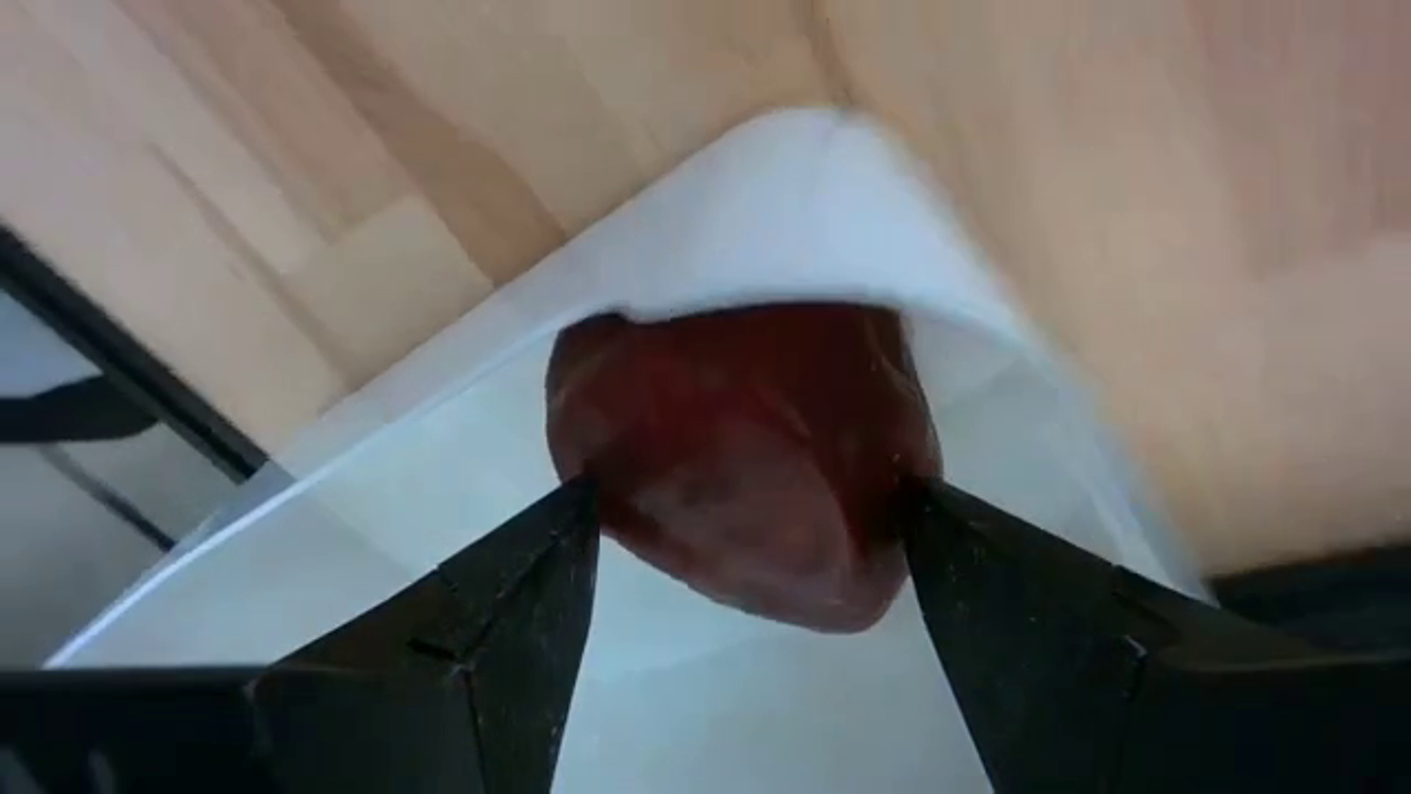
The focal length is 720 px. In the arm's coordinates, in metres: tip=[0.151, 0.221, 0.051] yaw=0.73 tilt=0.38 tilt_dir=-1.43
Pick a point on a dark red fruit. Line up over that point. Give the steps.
Dark red fruit: pixel (750, 451)
Where the gripper would land: (772, 518)
Gap right in the image ~ -0.004 m
Gap up in the image ~ 0.015 m
Image right, in the arm's axes = (cos(yaw), sin(yaw)) = (cos(0.73), sin(0.73)) = (0.745, 0.667)
Image up, in the arm's axes = (-sin(yaw), cos(yaw)) = (-0.667, 0.745)
Move = gap right * image right + gap up * image up = -0.004 * (0.745, 0.667) + 0.015 * (-0.667, 0.745) = (-0.013, 0.009) m
Goal = tip + move = (0.151, 0.221) + (-0.013, 0.009) = (0.138, 0.230) m
Distance to move = sqrt((-0.013)**2 + 0.009**2) = 0.016 m
Lined up before the move (within 0.02 m)? 0.016 < 0.02, so yes
